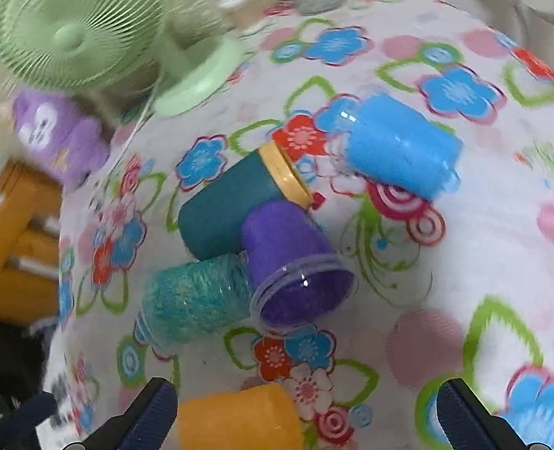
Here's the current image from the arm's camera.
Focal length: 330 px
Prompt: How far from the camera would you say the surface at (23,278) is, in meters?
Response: 0.704 meters

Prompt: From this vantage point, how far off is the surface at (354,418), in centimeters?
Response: 19.7 centimeters

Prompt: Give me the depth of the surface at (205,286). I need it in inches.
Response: 9.2 inches

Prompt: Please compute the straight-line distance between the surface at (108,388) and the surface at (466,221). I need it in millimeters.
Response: 402 millimeters

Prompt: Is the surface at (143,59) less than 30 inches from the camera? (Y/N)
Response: Y

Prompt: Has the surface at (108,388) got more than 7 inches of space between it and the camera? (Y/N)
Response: Y

